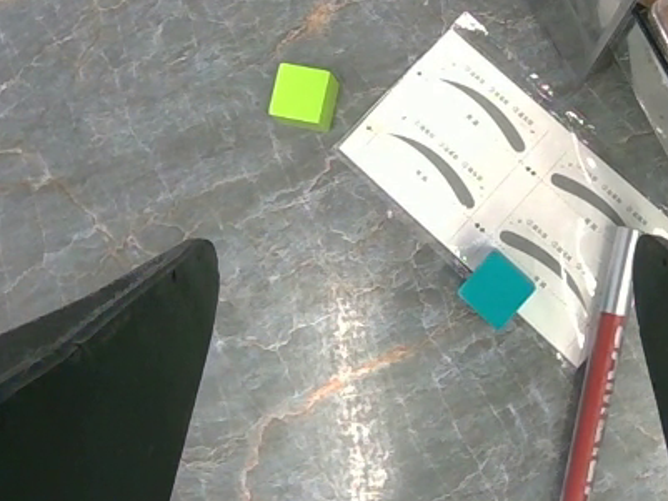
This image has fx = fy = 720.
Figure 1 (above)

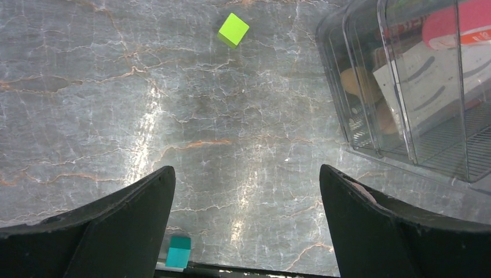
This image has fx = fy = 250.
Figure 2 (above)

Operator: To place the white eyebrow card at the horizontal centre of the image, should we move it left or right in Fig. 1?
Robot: left
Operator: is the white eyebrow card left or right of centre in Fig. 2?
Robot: right
